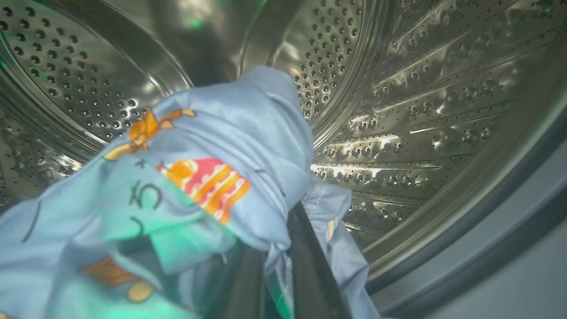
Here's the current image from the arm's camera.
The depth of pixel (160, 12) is 23.2 centimeters.
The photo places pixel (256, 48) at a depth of 27.3 centimeters.
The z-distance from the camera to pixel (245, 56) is 27.8 centimeters.
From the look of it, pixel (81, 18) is 22.2 centimeters from the camera.
